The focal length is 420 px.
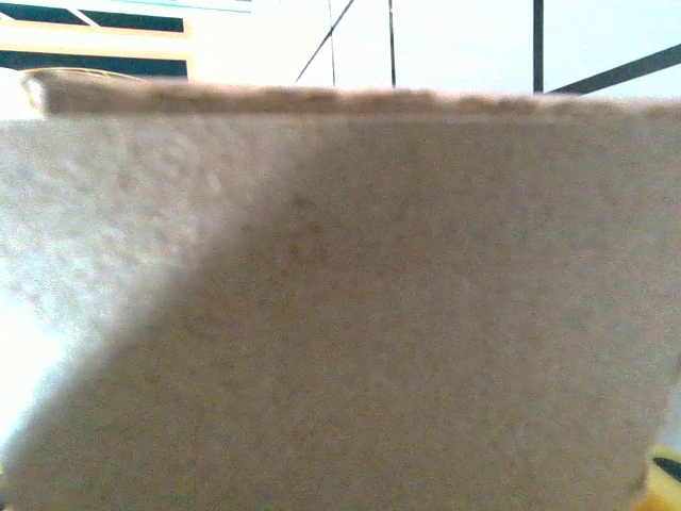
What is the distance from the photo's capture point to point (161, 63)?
0.69 m

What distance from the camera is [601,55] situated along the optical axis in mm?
105

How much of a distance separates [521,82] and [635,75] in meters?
0.04

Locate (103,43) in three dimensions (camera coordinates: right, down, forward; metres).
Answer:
(-0.376, -0.345, 0.662)

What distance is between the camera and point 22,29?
2.063 feet

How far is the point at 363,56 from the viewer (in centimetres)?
25.2

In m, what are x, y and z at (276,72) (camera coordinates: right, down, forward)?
(-0.078, -0.228, 0.511)

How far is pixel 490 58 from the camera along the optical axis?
5.71 inches

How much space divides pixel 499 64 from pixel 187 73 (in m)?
0.69

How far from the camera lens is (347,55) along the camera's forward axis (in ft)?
0.91

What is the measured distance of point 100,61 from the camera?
66.3cm

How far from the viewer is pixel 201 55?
2.311 ft

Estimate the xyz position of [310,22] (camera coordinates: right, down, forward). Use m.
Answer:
(-0.025, -0.199, 0.351)

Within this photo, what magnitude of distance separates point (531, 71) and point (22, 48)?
2.574 ft

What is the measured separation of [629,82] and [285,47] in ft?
1.36

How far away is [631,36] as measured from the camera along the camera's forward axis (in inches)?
3.85

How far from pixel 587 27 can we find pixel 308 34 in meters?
0.30
